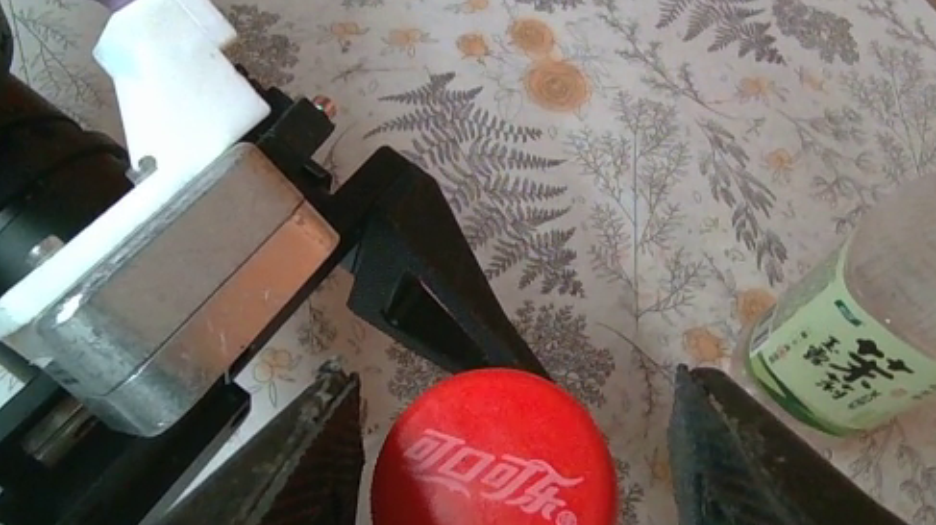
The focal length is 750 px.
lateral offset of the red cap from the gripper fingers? From here, 3 millimeters to the left.
